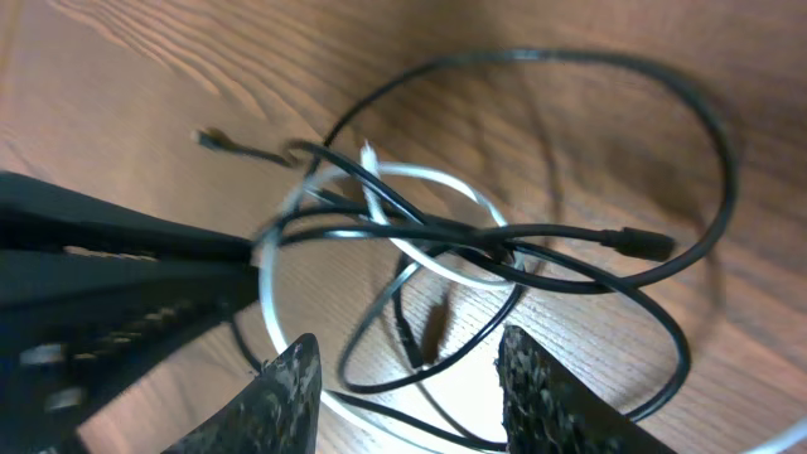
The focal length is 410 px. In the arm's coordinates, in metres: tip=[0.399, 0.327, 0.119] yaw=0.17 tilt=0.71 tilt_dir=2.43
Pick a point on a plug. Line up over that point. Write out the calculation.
Plug: at (637, 244)
Going straight down, the gripper lands at: (520, 319)
Error right in the picture ≈ 0.052 m
Error up in the picture ≈ 0.036 m
Picture right, in the arm's axes = (cos(yaw), sin(yaw)) = (cos(0.17), sin(0.17)) = (0.986, 0.169)
Picture up, in the arm's axes = (-sin(yaw), cos(yaw)) = (-0.169, 0.986)
Move = error right · picture right + error up · picture up = 0.052 · (0.986, 0.169) + 0.036 · (-0.169, 0.986) = (0.045, 0.044) m
Goal = tip + move = (0.399, 0.327) + (0.045, 0.044) = (0.444, 0.371) m
Length of the move = √(0.045² + 0.044²) = 0.063 m
Lined up before the move (within 0.02 m)? 0.063 ≥ 0.02, so no
